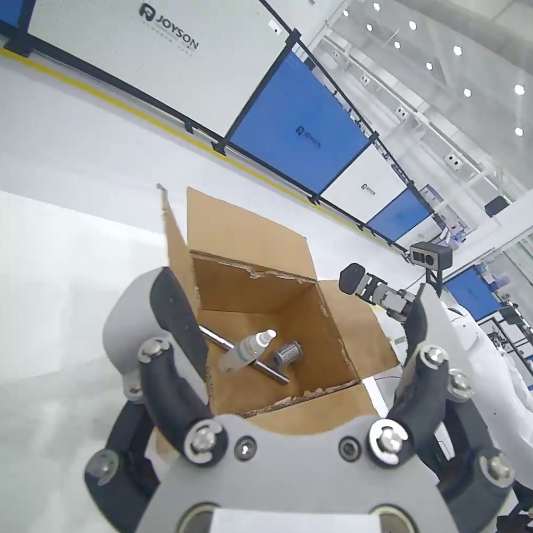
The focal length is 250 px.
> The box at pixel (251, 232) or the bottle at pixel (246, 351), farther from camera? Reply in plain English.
The box is farther.
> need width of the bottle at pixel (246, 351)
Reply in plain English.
Around 45 mm, I'd say.
